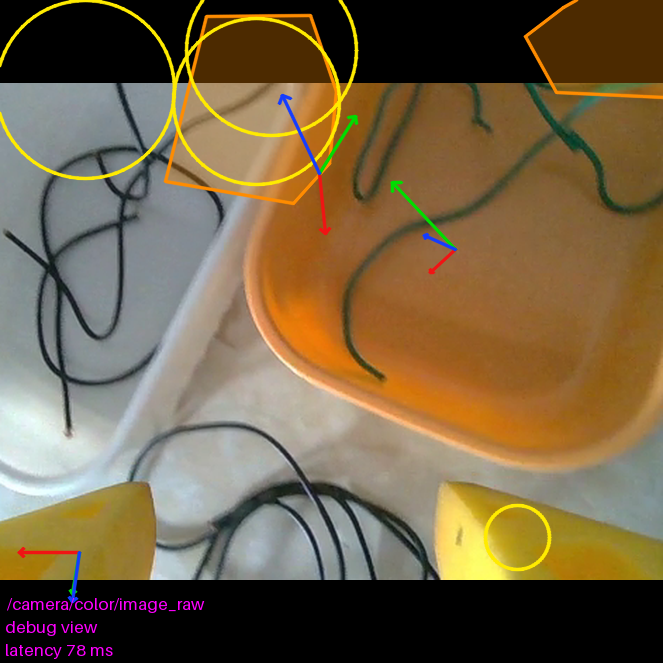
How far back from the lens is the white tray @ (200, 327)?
Somewhere near 25.0 cm.
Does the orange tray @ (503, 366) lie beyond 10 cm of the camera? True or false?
true
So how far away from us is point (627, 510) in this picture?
It's 25.0 cm away.
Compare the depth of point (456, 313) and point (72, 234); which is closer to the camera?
Point (456, 313) is closest.
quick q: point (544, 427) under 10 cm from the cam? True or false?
false
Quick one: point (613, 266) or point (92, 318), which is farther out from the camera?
Farther: point (92, 318)
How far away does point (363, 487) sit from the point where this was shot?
I'd estimate 27.1 cm.
